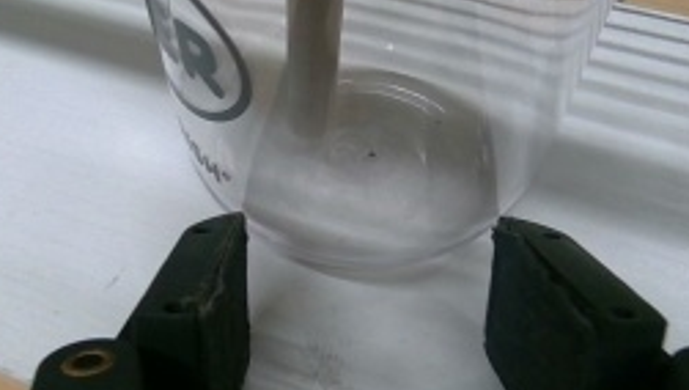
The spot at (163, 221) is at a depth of 12.4cm.
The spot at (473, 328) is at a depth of 11.0cm.
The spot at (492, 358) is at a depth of 10.4cm.
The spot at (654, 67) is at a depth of 15.8cm.
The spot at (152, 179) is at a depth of 13.1cm.
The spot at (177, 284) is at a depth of 7.3cm.
